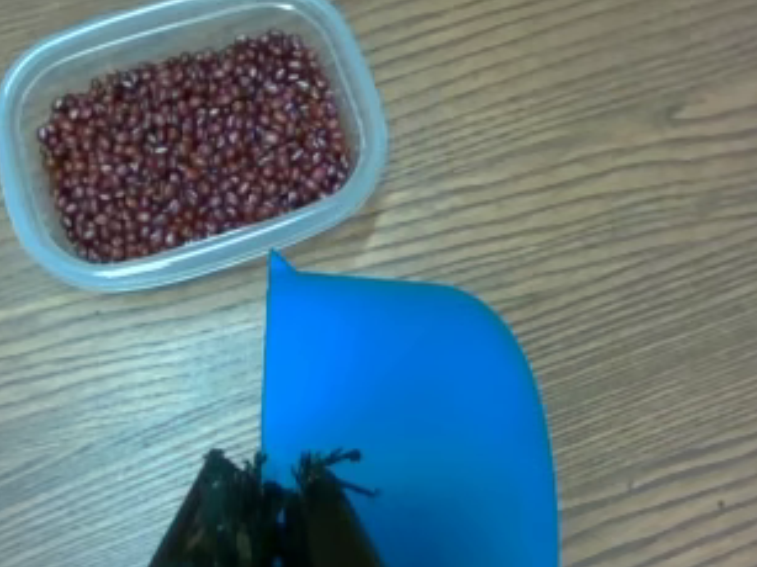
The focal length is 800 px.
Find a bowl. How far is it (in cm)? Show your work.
Location: (193, 20)
Edges: (3, 187), (374, 84)
Apparent span = sqrt((374 - 3)**2 + (187 - 84)**2) = 385 px
Actual span ~ 16.2 cm
Depth = focal length * actual span / apparent span = 800 * 16.2 / 385 = 33.7 cm
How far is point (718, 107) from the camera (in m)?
0.424
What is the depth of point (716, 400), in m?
0.385
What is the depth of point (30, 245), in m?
0.325
